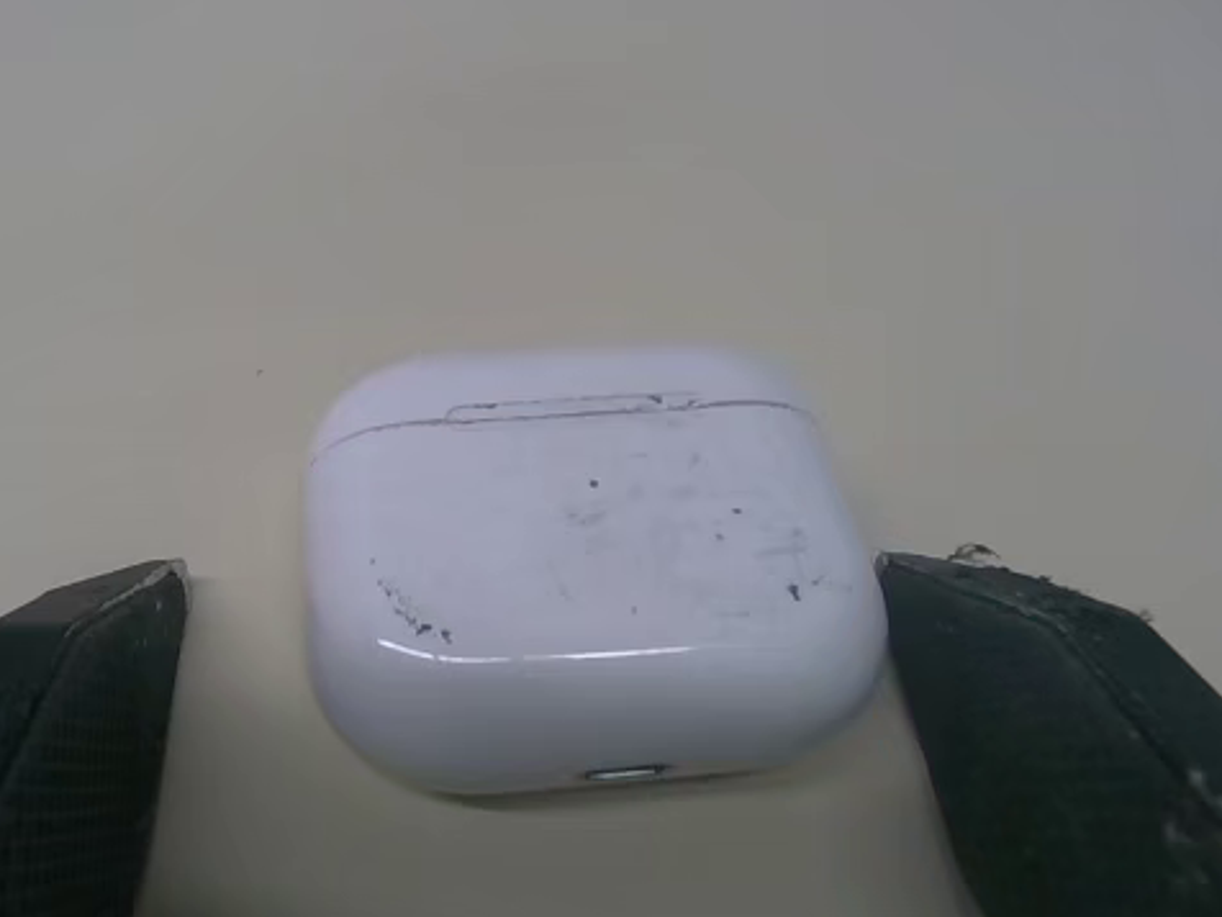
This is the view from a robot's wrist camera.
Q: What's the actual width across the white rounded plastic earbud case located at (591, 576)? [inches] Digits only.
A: 2.0
